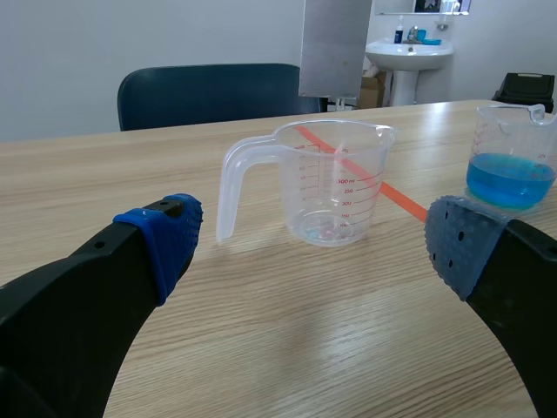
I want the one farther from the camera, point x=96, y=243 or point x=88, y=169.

point x=88, y=169

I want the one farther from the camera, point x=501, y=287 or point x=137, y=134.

point x=137, y=134

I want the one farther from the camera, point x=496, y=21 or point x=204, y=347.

point x=496, y=21

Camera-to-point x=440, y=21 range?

approximately 240.7 centimetres

